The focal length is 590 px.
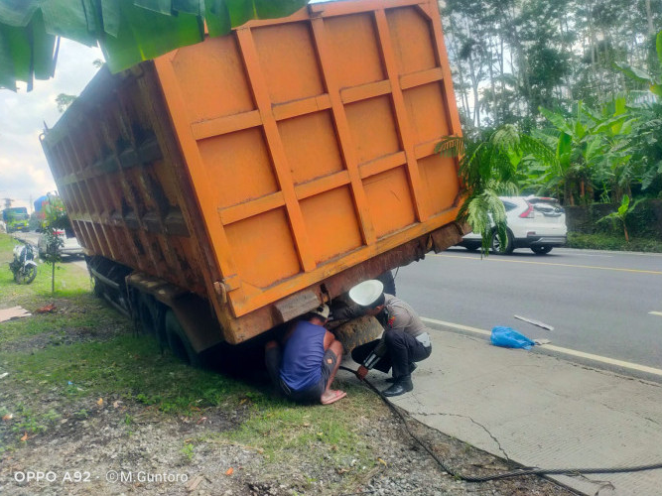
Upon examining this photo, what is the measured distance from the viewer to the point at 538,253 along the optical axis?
15239 mm

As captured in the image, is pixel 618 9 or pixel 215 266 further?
pixel 618 9

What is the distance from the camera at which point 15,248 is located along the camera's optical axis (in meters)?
15.1

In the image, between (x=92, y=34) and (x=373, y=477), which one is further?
(x=373, y=477)

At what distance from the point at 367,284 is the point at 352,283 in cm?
21

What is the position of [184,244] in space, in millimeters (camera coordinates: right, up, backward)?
(-1240, 29, -4969)

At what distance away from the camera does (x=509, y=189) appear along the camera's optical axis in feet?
17.2

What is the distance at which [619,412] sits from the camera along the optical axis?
175 inches

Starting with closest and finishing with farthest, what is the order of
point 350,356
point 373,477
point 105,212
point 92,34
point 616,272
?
point 92,34, point 373,477, point 350,356, point 105,212, point 616,272

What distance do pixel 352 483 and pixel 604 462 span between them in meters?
1.58

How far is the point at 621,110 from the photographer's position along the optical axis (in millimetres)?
16829

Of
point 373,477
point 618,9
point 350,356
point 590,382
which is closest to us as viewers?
point 373,477

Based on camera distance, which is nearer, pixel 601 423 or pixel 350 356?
pixel 601 423

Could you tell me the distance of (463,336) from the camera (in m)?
7.06

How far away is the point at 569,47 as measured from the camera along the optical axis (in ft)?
122

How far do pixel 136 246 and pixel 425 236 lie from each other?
3.44m

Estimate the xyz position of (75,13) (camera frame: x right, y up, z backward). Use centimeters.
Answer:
(-111, 103, -257)

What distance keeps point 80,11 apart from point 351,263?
2856mm

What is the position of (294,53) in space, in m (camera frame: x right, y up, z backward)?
(-0.28, 1.49, -4.50)

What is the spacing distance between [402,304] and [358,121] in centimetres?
172

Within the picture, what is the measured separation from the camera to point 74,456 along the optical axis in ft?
13.1

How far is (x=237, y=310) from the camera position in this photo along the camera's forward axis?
4.24 metres

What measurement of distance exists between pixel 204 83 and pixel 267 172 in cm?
77
